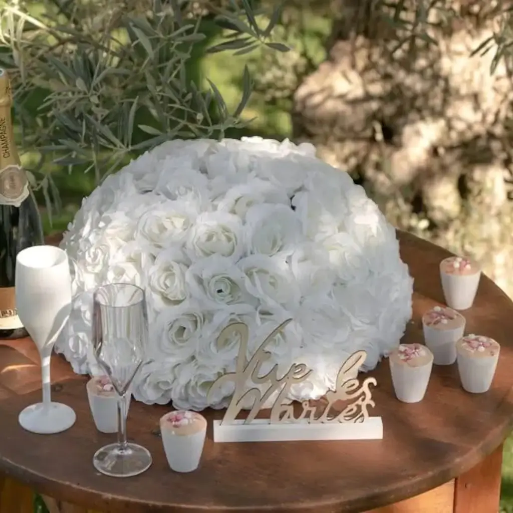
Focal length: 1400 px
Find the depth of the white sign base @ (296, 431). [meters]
1.624 m
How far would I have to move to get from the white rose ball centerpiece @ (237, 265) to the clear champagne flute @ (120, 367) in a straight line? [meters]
0.210 m
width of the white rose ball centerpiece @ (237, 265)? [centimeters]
43.0 cm
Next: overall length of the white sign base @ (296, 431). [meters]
0.195 m
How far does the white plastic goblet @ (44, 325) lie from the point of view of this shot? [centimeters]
164.4 cm
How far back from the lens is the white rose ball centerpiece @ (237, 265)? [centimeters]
166.1 cm
